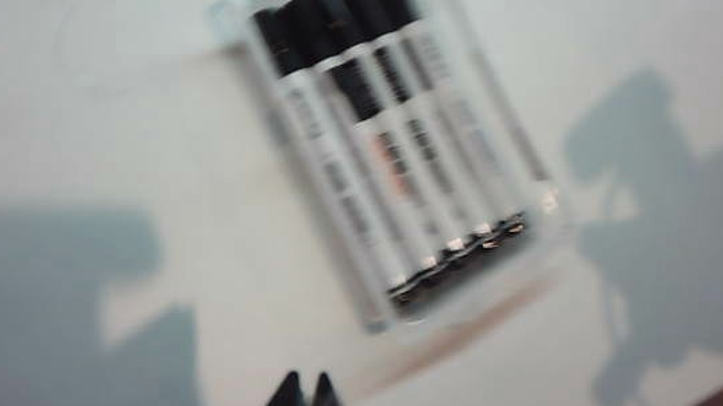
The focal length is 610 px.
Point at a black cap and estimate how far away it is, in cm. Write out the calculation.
Pixel: (286, 55)
Edges: (263, 9), (293, 71)
Apparent size = √((293 - 263)² + (71 - 9)²) = 69 px
Physical size ≈ 3.0 cm
Distance from the camera = focal length · physical size / apparent size = 610 · 3.0 / 69 = 26.5 cm
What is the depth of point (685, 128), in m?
0.349
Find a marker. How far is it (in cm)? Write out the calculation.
Pixel: (331, 163)
Edges: (258, 12), (393, 292)
Apparent size = √((393 - 258)² + (292 - 12)²) = 311 px
Physical size ≈ 13.3 cm
Distance from the camera = focal length · physical size / apparent size = 610 · 13.3 / 311 = 26.1 cm
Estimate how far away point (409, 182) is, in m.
0.273
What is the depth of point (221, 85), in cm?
27.2
